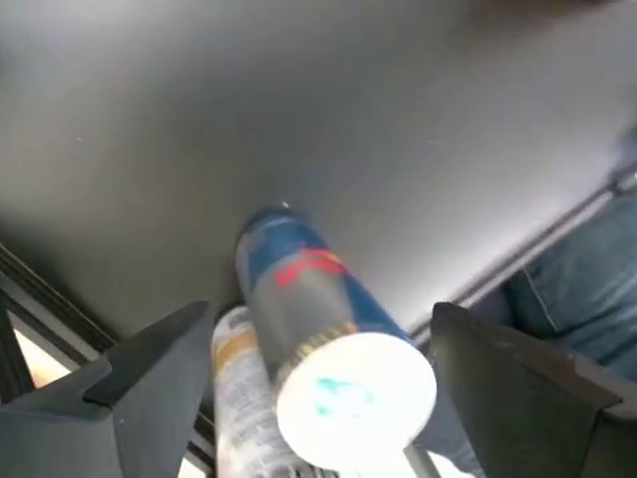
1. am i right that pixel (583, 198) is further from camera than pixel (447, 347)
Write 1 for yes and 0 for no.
1
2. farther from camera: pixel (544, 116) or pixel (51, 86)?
pixel (544, 116)
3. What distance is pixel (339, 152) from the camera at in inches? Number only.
9.9
